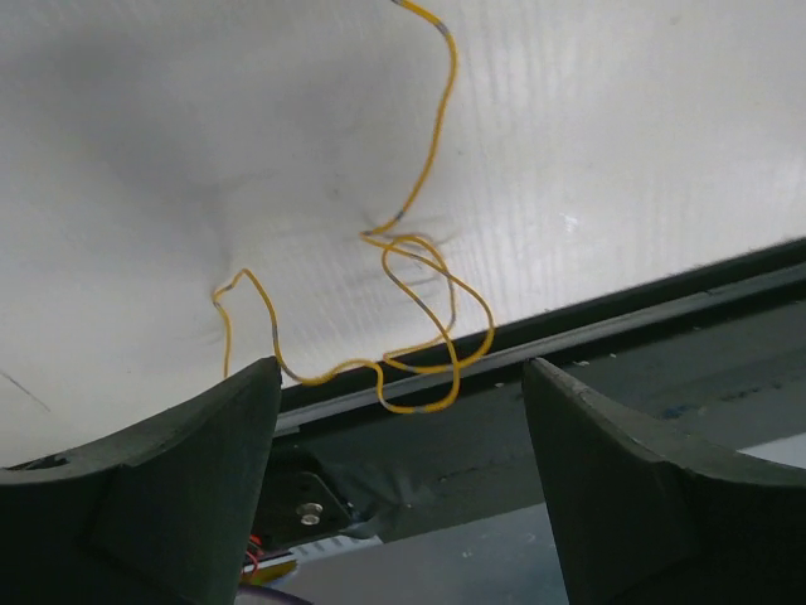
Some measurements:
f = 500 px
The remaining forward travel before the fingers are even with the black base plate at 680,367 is 2 in.
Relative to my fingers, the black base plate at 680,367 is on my right.
